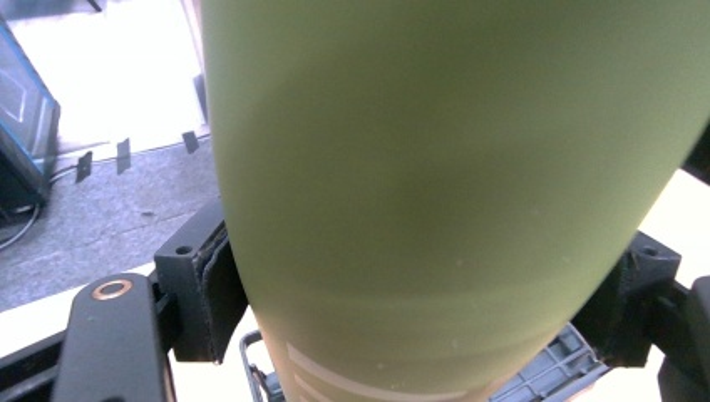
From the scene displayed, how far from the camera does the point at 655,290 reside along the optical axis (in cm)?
7.0

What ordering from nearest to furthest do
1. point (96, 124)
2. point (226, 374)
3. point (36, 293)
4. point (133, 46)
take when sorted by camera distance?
1. point (226, 374)
2. point (36, 293)
3. point (96, 124)
4. point (133, 46)

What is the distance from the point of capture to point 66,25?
6.217 feet

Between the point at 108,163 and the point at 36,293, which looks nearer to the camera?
the point at 36,293

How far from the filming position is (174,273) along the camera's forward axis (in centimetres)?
7.1

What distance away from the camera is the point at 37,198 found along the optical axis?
120.5 cm

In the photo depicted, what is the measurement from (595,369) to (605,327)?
24.5 cm

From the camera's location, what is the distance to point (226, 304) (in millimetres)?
79

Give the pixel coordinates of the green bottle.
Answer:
[452, 185]

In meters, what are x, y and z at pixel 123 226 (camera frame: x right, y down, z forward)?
(-0.765, 0.084, 1.190)

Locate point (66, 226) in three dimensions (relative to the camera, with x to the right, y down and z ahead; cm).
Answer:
(-94.5, 8.4, 117.7)

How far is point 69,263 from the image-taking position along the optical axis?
1087mm

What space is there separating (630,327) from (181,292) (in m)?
0.091

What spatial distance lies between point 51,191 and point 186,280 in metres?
1.604

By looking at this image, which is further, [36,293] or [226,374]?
[36,293]

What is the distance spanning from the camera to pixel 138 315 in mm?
60

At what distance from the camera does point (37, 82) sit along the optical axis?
4.889 feet

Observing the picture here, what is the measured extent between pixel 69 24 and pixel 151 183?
1.284 m
